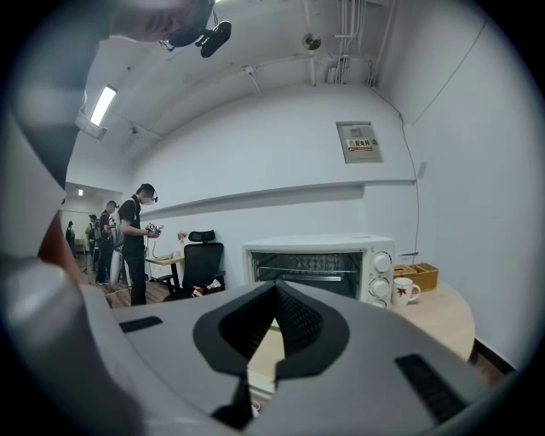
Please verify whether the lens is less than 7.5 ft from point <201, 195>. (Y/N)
Y
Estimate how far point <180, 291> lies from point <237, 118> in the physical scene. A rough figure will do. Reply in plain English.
Close to 8 ft.
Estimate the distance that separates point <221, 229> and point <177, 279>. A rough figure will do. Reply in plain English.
Just about 3 ft.
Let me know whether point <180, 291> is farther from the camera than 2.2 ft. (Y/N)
Y
